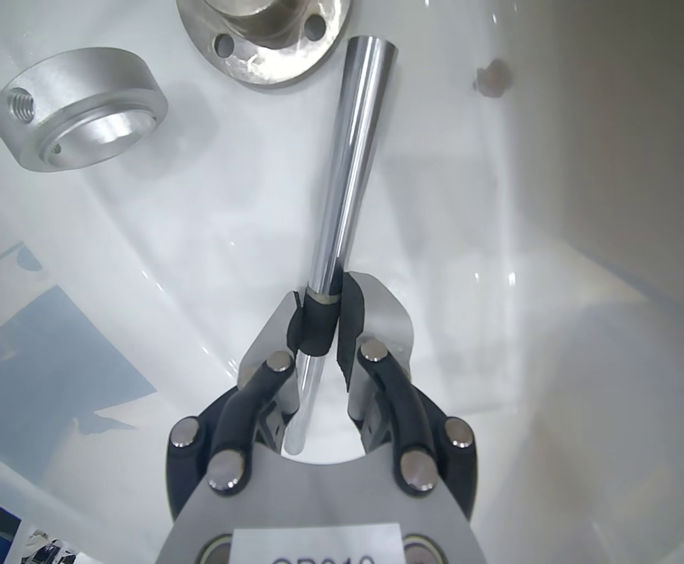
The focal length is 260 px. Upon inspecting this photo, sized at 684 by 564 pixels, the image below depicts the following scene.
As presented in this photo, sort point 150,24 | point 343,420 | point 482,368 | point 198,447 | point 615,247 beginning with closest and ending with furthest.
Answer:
1. point 198,447
2. point 150,24
3. point 615,247
4. point 482,368
5. point 343,420

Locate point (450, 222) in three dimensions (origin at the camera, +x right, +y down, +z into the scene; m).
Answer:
(0.051, -0.023, 0.113)

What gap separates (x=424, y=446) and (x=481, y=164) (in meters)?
0.10

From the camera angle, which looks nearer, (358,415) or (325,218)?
(358,415)

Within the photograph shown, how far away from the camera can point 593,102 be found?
0.08 meters

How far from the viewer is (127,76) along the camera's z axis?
0.227 feet

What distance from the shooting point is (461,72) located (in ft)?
0.28

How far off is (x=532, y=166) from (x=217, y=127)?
12.8 cm

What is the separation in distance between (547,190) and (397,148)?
6.4 centimetres

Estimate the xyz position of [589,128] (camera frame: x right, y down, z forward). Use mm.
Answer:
(96, -56, 88)

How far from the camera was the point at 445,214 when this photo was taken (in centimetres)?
11.1

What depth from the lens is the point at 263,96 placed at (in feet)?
0.31

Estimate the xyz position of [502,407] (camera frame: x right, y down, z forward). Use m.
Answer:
(0.110, 0.086, 0.164)

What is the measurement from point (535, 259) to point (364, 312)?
3.42 inches

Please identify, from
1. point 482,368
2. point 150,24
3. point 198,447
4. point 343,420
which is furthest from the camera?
point 343,420

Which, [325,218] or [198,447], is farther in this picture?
[325,218]

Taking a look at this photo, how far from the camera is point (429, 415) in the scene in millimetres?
71

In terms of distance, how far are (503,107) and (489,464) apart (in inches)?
9.11

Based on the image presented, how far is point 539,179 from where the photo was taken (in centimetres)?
9.9

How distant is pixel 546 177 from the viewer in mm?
98

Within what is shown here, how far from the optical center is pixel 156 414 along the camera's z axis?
0.665 ft

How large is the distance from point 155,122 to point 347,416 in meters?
0.20
